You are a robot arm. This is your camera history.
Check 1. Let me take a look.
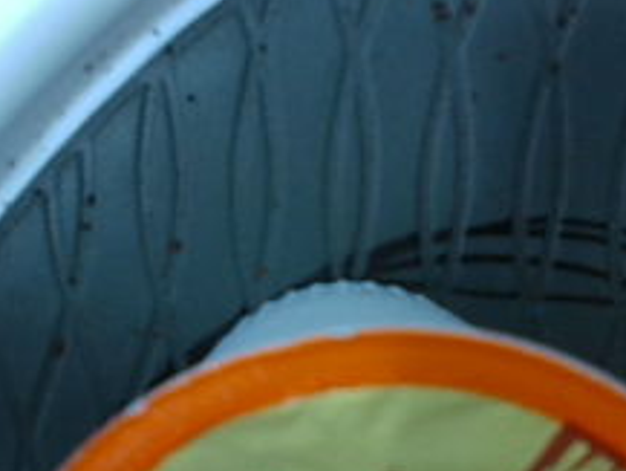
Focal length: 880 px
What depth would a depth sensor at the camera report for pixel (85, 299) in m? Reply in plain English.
The distance from the camera to pixel (85, 299) is 0.096 m.
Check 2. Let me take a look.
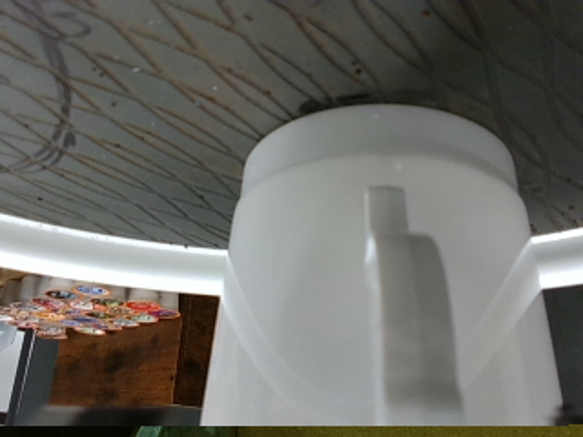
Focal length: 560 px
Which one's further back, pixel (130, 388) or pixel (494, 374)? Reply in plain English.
Between pixel (130, 388) and pixel (494, 374), the greater distance from the camera belongs to pixel (130, 388).
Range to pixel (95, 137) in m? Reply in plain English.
Measured from the camera, pixel (95, 137) is 0.124 m away.
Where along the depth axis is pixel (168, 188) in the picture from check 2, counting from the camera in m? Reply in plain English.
The estimated depth of pixel (168, 188) in the picture from check 2 from the camera is 0.145 m.
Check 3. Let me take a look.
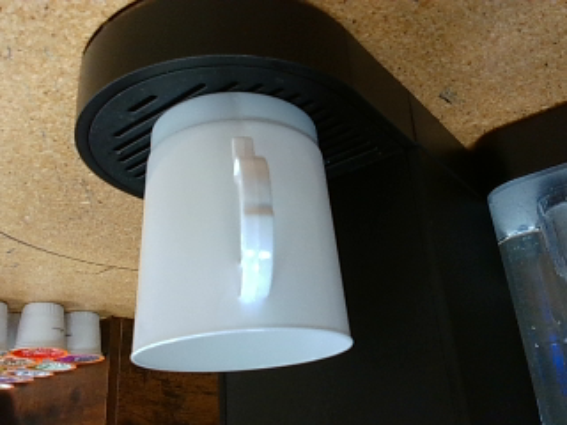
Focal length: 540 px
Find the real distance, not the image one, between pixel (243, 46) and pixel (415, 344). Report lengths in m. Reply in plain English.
The distance from pixel (243, 46) to pixel (415, 344) is 0.122 m.
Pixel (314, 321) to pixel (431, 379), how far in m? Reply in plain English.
The direct distance between pixel (314, 321) and pixel (431, 379) works out to 0.066 m.
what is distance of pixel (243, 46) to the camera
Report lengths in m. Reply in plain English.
From the lens, pixel (243, 46) is about 0.169 m away.
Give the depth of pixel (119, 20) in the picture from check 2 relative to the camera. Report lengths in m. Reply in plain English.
From the lens, pixel (119, 20) in the picture from check 2 is about 0.092 m away.
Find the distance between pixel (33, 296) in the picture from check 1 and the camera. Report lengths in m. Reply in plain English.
The photo places pixel (33, 296) in the picture from check 1 at a depth of 0.095 m.
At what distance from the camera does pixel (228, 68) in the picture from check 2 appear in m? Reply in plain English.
The camera is separated from pixel (228, 68) in the picture from check 2 by 0.101 m.
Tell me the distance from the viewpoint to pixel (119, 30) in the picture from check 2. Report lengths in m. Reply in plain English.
The camera is separated from pixel (119, 30) in the picture from check 2 by 0.093 m.
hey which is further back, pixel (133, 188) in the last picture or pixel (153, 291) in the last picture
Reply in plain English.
Between pixel (133, 188) in the last picture and pixel (153, 291) in the last picture, the more distant from the lens is pixel (133, 188) in the last picture.
